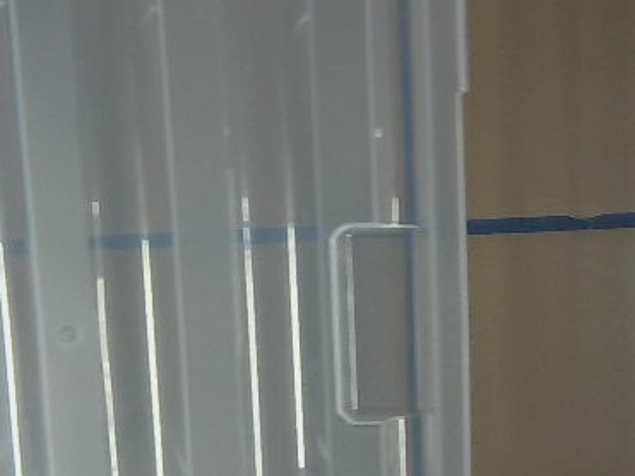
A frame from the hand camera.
Input: From the camera, how far is the surface at [632, 338]?
Output: Around 53.0 cm.
Input: depth of the surface at [617, 261]
Output: Around 52.6 cm.
Input: Order the surface at [452, 250] and the surface at [593, 105] by distance to the camera: which is closest?
Output: It looks like the surface at [452, 250] is nearer.
Input: Along the viewing direction, how far away is the surface at [509, 33]?
Output: Roughly 51.1 cm from the viewpoint.
Input: Find out if the surface at [490, 434] is farther than 22 cm from the camera
Output: Yes
Input: Depth reading at the surface at [473, 351]?
Output: Its depth is about 52.9 cm.
